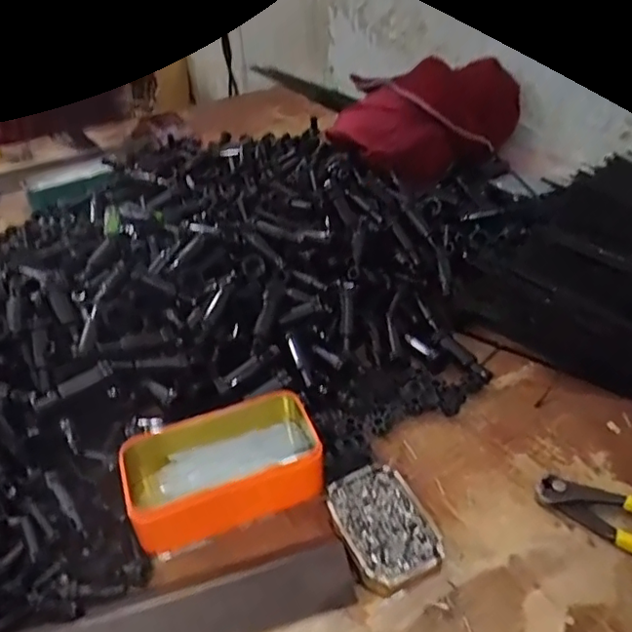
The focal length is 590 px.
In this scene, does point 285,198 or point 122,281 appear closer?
point 122,281

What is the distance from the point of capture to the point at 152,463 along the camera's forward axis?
0.474 meters

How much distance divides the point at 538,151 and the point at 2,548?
69.7 centimetres

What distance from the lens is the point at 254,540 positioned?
0.439 meters

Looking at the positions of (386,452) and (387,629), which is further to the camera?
(386,452)

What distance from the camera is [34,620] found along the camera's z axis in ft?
1.205

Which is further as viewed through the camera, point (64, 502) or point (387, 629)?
point (64, 502)

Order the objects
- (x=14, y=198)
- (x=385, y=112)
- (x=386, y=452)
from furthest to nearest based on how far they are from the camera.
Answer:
(x=14, y=198) → (x=385, y=112) → (x=386, y=452)

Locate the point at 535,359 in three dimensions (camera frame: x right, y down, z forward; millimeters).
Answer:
(208, 41, 563)

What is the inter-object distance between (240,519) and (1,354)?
260mm

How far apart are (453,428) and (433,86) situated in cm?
47.3

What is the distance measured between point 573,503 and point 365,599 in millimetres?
167

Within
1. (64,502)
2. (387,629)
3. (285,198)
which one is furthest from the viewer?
(285,198)

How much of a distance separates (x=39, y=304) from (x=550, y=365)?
0.484m

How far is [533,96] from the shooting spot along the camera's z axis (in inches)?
29.44

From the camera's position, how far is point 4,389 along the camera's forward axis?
0.489 m

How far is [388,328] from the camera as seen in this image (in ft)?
1.918

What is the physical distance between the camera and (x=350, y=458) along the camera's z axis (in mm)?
466

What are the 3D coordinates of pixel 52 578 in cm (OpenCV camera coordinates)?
(-17.9, 17.8, 40.3)

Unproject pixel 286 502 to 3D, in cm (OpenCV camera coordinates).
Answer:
(-2.2, 14.0, 44.7)

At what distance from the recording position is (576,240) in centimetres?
60.6

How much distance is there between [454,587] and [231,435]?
201 mm

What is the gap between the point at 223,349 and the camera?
1.790ft
